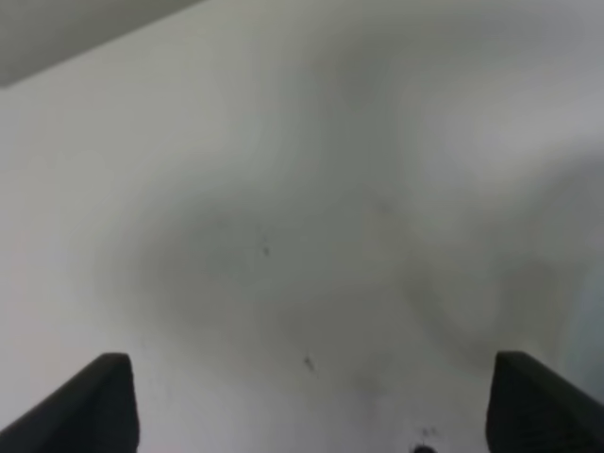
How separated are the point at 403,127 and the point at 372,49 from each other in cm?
3.6

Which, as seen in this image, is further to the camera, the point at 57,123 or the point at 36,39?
the point at 36,39

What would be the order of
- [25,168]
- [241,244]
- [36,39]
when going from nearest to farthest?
[241,244]
[25,168]
[36,39]

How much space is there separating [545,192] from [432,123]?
4.6 centimetres

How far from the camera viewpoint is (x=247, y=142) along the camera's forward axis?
0.738 ft

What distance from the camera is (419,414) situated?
184 mm

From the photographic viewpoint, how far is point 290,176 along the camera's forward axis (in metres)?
0.217

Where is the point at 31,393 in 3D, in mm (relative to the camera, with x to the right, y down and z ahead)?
(-100, 62, 215)

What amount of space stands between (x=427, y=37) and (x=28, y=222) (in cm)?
17.5

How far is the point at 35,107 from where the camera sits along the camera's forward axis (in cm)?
25.2

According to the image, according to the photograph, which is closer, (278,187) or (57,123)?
(278,187)

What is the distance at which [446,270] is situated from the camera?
195 mm

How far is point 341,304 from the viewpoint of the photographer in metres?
0.199

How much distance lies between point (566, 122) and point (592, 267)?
0.170 ft

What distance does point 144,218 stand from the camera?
225mm

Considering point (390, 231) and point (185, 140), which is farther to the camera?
point (185, 140)

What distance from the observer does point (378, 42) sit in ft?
0.739

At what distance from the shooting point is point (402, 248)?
0.200 m

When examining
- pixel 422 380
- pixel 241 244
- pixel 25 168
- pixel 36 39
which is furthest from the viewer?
pixel 36 39

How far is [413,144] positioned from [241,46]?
0.084 metres

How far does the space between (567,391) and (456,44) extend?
6.11 inches

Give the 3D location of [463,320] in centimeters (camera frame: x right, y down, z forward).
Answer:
(5.3, 3.1, 18.9)

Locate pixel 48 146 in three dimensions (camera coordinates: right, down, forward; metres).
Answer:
(-0.107, -0.033, 0.245)
